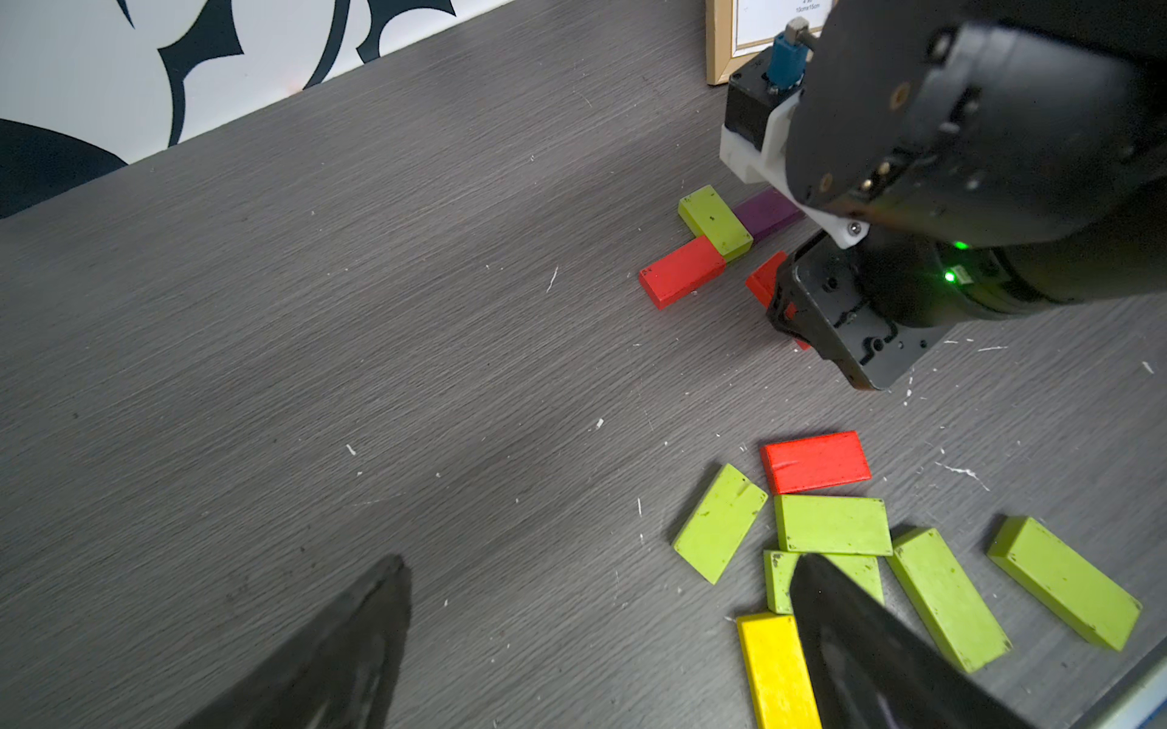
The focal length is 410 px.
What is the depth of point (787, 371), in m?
0.288
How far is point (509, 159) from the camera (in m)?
0.381
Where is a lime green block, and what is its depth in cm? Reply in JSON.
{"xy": [966, 631], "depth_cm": 21.8}
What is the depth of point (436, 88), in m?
0.428
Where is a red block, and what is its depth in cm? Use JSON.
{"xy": [820, 462], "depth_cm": 25.1}
